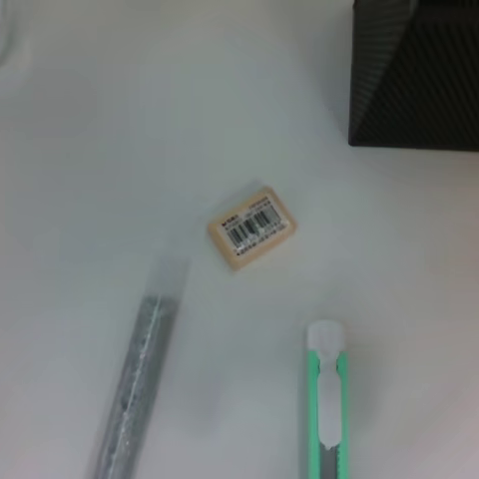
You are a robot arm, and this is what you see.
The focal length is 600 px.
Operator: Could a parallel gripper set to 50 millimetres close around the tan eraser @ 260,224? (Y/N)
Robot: Y
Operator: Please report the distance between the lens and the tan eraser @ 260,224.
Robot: 24.8 centimetres, roughly.
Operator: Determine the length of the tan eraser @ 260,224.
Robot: It measures roughly 3.2 centimetres.
